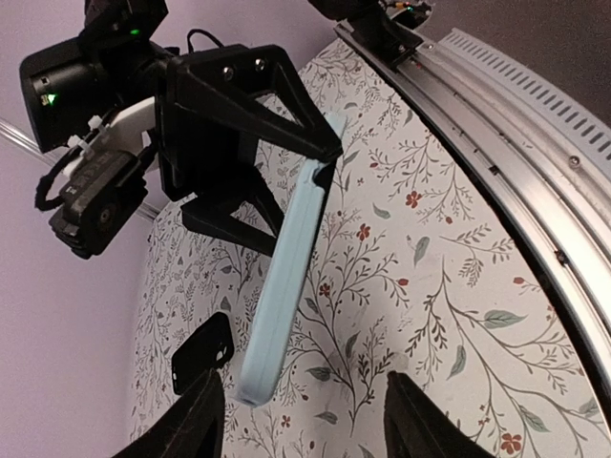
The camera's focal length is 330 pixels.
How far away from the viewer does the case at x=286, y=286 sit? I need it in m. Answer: 0.104 meters
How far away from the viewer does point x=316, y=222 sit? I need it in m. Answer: 0.119 meters
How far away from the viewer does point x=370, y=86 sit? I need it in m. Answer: 0.449 meters
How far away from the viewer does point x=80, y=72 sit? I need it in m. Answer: 0.169 meters
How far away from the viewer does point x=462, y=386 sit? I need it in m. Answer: 0.202 meters
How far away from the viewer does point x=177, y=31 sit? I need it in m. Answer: 0.583 meters
